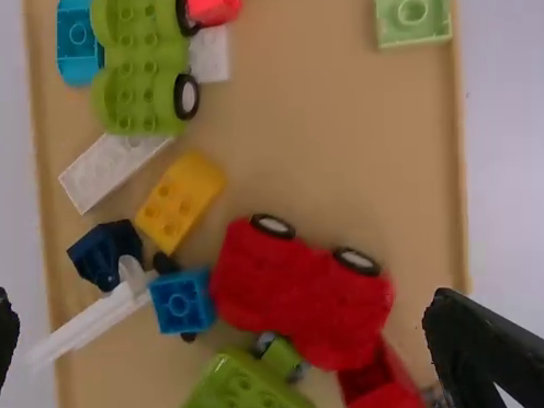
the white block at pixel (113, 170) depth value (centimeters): 28
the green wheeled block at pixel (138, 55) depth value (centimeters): 25
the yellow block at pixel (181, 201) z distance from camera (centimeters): 25
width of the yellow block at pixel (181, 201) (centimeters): 3
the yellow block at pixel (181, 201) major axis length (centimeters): 6
